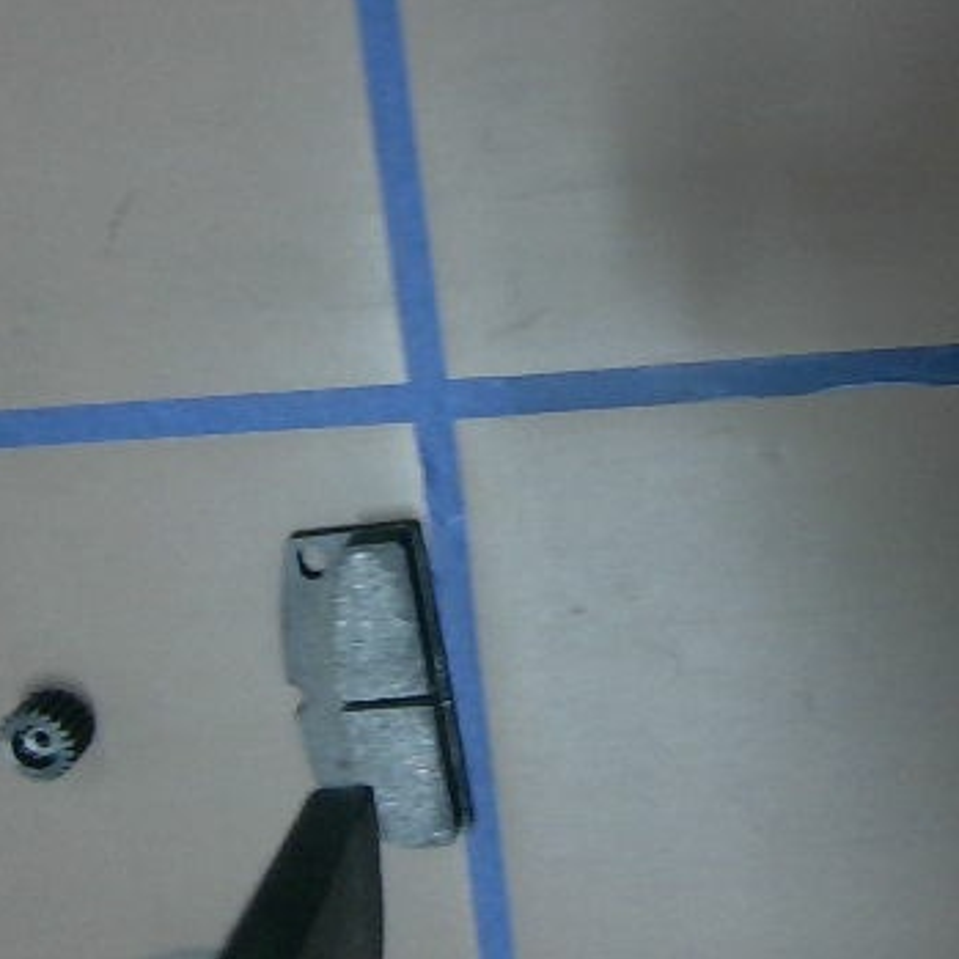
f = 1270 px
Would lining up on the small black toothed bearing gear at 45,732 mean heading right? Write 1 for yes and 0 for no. 0
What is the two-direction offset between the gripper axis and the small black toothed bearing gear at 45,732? 17.7 cm to the left; 6.3 cm down
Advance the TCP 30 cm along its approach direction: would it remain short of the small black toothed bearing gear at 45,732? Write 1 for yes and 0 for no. 0
